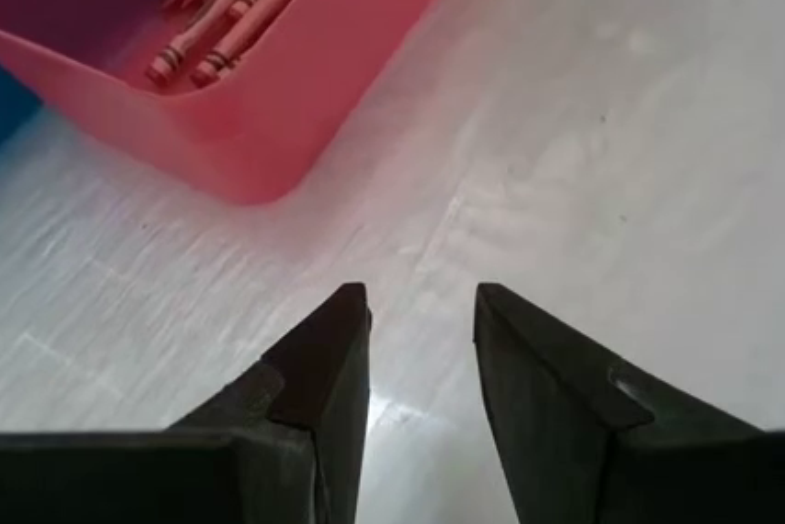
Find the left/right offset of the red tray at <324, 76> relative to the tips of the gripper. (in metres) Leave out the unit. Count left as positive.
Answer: +0.024
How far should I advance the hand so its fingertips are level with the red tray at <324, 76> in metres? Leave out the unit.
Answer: 0.098
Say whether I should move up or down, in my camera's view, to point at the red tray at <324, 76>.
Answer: up
